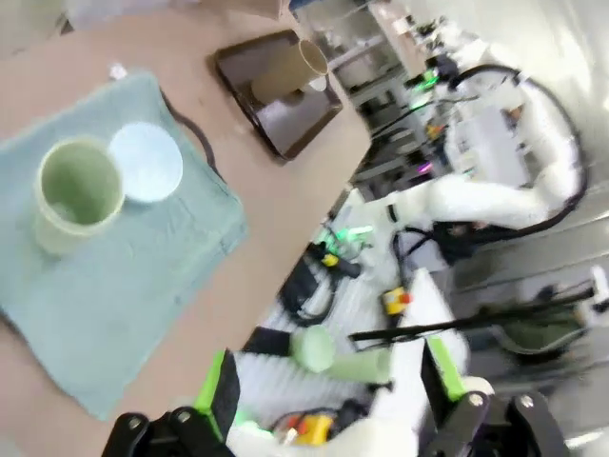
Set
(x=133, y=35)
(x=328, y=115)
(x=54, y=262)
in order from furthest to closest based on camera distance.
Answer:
(x=328, y=115)
(x=133, y=35)
(x=54, y=262)

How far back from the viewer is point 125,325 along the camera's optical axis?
39.7 cm

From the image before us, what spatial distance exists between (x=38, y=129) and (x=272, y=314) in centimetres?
64.0

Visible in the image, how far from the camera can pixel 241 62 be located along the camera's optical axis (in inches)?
26.73

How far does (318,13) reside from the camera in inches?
115.94

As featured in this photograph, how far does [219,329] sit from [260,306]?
9.9 cm

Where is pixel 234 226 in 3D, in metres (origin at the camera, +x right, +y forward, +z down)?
(-0.130, 0.570, -0.036)

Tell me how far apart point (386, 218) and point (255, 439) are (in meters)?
0.723

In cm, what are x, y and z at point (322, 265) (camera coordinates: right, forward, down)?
(3.1, 100.5, 5.2)

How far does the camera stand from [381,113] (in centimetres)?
283.3

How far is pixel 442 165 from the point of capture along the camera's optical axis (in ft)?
7.959

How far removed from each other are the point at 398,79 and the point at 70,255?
2.362m

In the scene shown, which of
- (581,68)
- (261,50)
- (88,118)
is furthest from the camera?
(581,68)

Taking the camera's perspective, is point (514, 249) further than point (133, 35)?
Yes

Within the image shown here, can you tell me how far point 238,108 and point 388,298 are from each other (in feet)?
2.775

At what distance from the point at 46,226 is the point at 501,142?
2713mm

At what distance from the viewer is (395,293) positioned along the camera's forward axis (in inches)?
47.92

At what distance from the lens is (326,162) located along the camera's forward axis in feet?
2.843

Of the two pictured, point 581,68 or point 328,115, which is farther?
point 581,68

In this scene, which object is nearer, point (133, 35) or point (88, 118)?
point (88, 118)

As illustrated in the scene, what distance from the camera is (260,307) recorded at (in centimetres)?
60.1

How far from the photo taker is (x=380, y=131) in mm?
2368

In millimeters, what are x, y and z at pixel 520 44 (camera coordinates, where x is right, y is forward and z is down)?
(2846, 3487, -2758)
